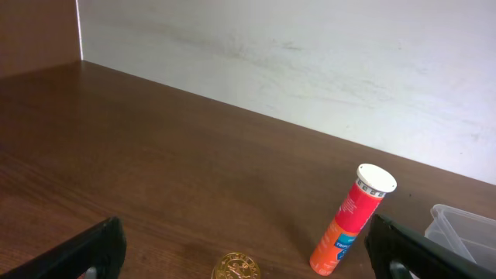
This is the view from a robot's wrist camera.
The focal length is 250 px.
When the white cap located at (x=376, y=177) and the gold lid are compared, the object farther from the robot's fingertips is the gold lid.
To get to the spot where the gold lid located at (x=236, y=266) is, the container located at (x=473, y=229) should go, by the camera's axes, 26.0 centimeters left, 3.3 centimeters down and 1.4 centimeters back.
